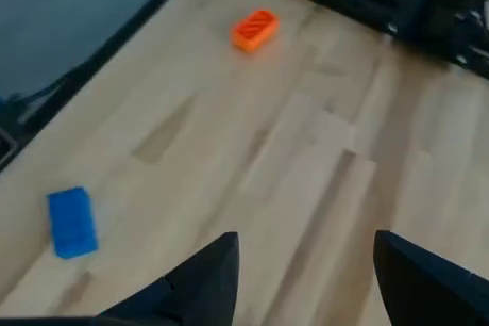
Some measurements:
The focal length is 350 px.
Suppose a coordinate system puts the orange block near (253, 31) at a higher x than the blue studded rectangular plastic brick near (73, 232). Toward which image side, left or right, does x increase? right
Reading the image line by line, starting at the top like a page of text, which of the blue studded rectangular plastic brick near (73, 232) or the orange block near (253, 31) comes earlier? the orange block
In the picture, if the blue studded rectangular plastic brick near (73, 232) slid a little to the left, would the sideways gap between the blue studded rectangular plastic brick near (73, 232) and the orange block near (253, 31) widen? yes
If the image is revealed gradually from the bottom up, which of the blue studded rectangular plastic brick near (73, 232) or the orange block near (253, 31) appears last? the orange block
